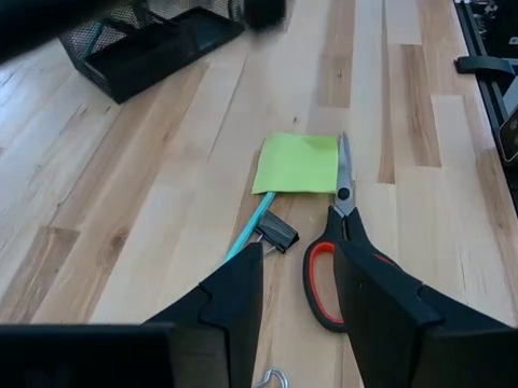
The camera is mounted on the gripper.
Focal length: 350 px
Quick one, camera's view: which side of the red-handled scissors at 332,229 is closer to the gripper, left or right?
left

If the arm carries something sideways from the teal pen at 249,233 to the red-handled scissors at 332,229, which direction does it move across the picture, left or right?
right

